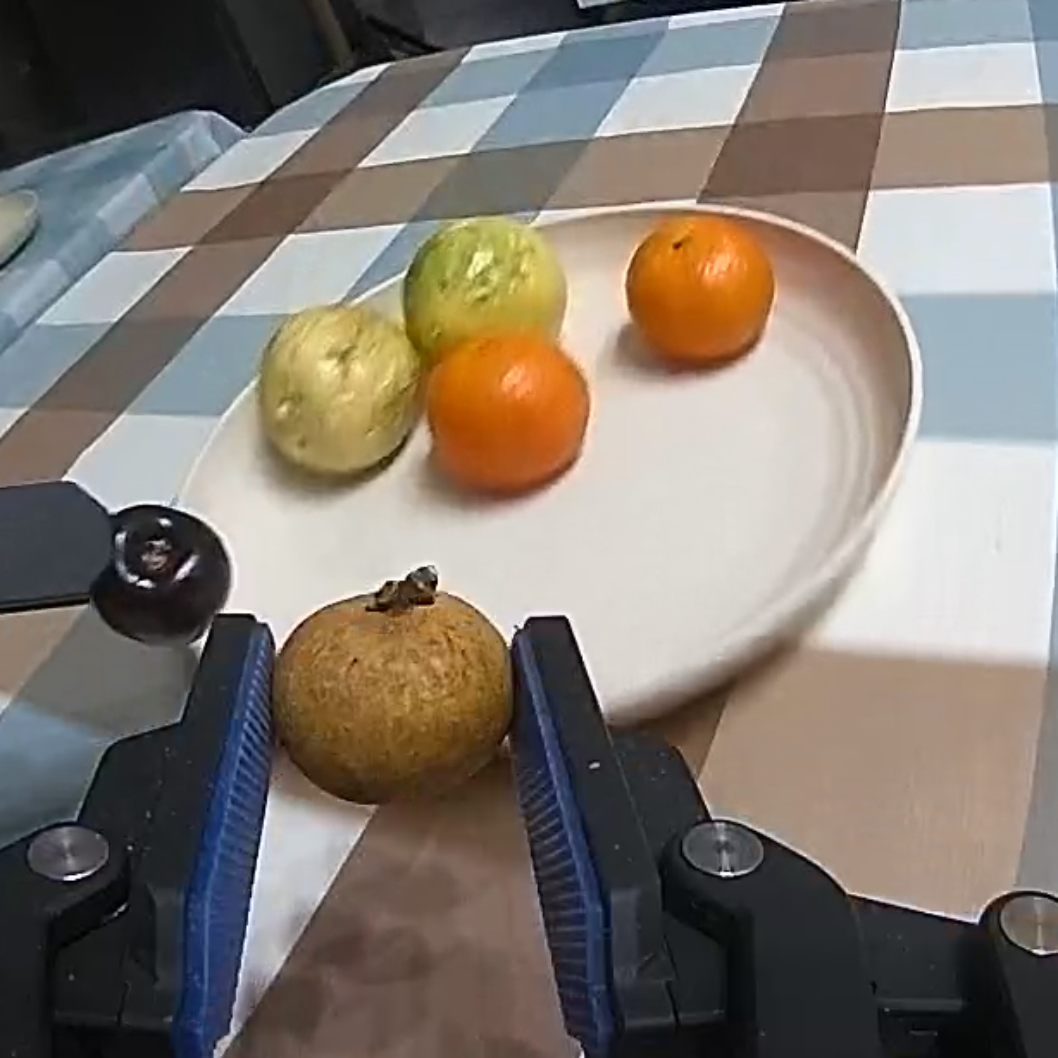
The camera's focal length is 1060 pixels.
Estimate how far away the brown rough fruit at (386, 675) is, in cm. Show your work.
True span: about 2.8 cm
Endpoints: (356, 596), (430, 792)
Apparent span = sqrt((430 - 356)^2 + (792 - 596)^2) = 210 px
Distance = focal length * true span / apparent span = 1060 * 2.8 / 210 = 14.1 cm
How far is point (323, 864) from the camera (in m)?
0.253
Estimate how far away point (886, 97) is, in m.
0.466
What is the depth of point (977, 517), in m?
0.255
